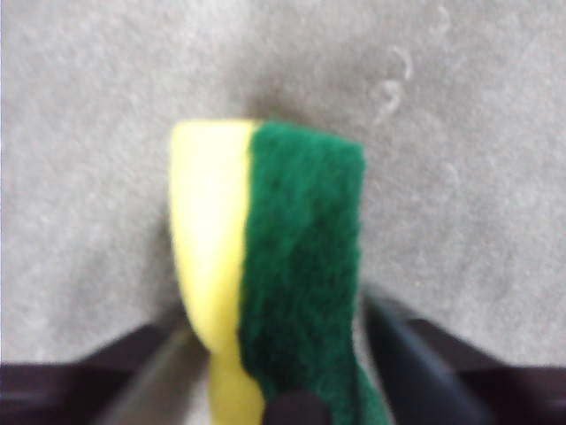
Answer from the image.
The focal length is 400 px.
In this image, the depth of the cloth at (264,265) is roughly 4 inches.
From the hand camera's perspective, the cloth at (264,265) is offset from the gripper centerline by 1 inch up.
